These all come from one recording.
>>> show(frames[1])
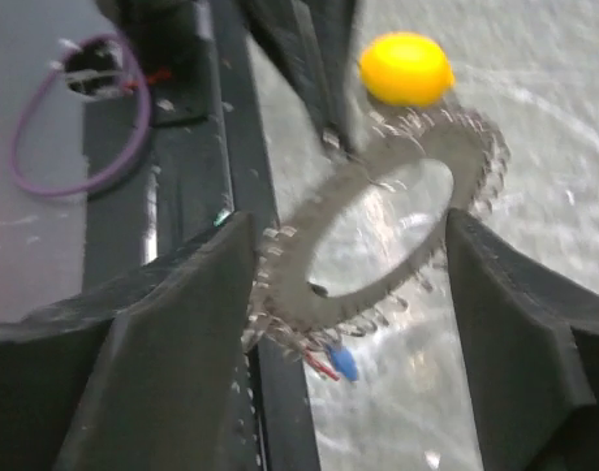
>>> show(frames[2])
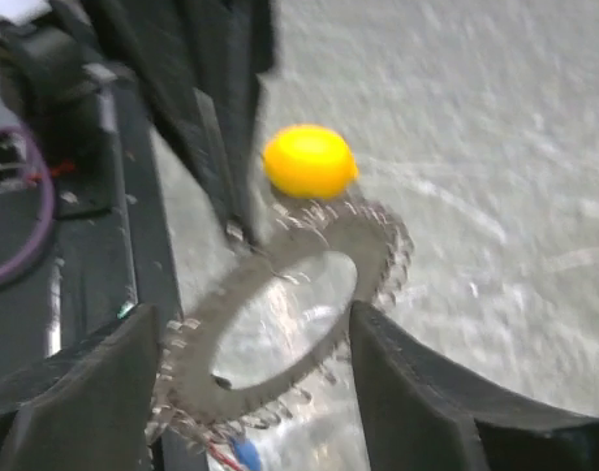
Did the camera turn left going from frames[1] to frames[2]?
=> No
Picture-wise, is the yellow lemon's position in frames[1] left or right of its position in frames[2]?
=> Right
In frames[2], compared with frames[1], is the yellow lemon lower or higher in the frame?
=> Lower
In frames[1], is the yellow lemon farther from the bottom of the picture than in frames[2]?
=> Yes
